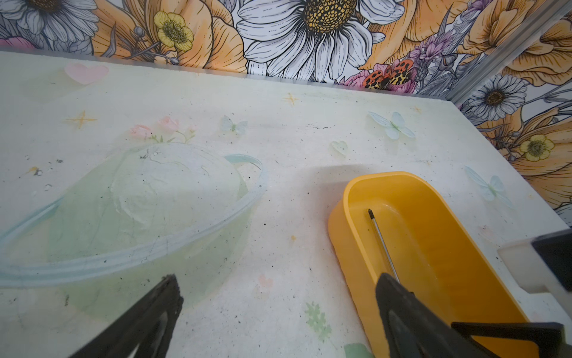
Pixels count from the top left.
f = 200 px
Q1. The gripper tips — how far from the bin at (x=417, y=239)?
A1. 302 mm from the fingertips.

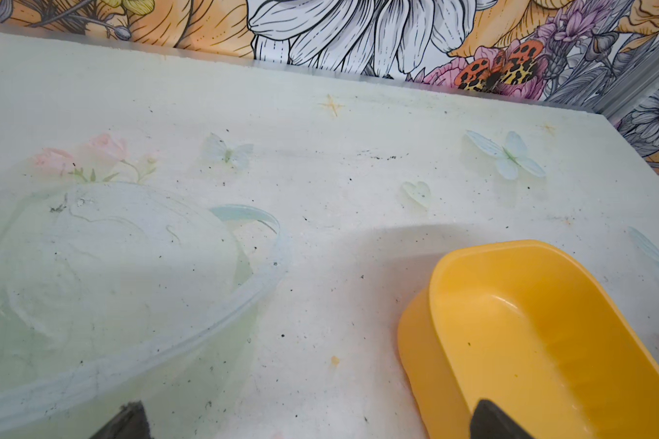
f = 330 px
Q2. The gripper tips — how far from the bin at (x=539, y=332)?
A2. 284 mm from the fingertips.

